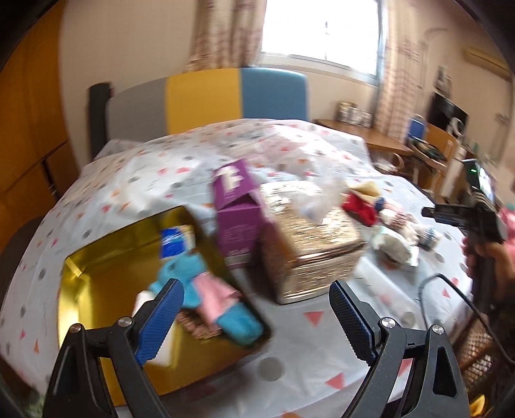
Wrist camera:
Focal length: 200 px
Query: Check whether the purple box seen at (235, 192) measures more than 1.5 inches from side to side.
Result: yes
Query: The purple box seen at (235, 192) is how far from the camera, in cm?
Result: roughly 23.4 centimeters
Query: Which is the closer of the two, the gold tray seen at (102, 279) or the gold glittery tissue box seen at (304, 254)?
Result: the gold glittery tissue box
